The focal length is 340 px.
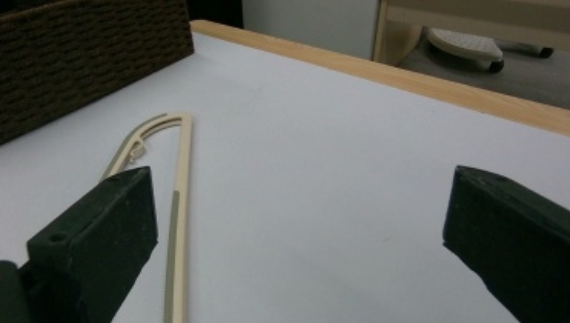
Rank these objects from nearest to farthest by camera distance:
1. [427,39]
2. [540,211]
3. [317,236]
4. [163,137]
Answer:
[540,211], [317,236], [163,137], [427,39]

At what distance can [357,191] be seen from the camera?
29.7 cm

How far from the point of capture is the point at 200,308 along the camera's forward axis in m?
0.221

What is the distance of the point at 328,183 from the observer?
306mm

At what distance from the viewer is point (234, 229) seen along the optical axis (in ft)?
0.883

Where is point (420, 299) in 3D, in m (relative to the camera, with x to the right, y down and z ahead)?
(0.088, 0.090, 0.223)

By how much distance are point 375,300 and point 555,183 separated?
0.664 feet

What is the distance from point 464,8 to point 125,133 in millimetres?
1311

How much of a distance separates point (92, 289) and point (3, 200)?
0.327m

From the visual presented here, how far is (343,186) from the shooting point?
30.2 cm

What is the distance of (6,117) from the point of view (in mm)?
357

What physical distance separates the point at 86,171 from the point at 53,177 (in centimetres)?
3.3

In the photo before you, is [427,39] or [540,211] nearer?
[540,211]

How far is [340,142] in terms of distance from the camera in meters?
0.350

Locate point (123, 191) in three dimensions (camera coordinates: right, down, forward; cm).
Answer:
(-3.9, 0.7, 7.8)

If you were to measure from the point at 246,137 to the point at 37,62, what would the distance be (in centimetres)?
25.3

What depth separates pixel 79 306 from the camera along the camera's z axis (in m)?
0.062

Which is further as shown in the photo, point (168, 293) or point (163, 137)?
point (163, 137)

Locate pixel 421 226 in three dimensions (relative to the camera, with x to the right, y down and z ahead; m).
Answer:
(0.107, 0.051, 0.267)

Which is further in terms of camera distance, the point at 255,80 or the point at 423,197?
the point at 255,80

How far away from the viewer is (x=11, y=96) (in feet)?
1.161

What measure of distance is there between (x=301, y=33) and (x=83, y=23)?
4.562 ft

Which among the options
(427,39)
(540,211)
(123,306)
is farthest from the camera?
(427,39)
